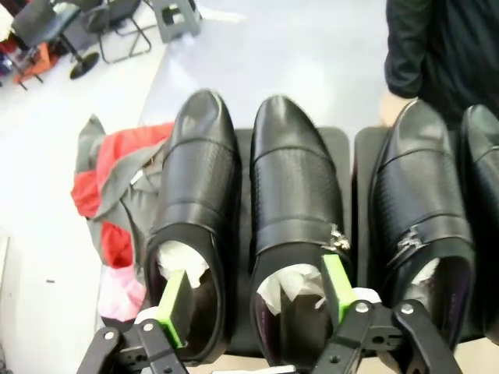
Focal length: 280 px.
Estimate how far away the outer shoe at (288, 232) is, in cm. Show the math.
Physical size ≈ 6.7 cm
Edges: (253, 232), (341, 232)
Apparent size = 341 - 253 = 88 px
Depth = focal length · physical size / apparent size = 280 · 6.7 / 88 = 21.3 cm
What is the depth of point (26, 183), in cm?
176.0
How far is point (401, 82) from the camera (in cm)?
46.7
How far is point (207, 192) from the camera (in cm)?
23.7
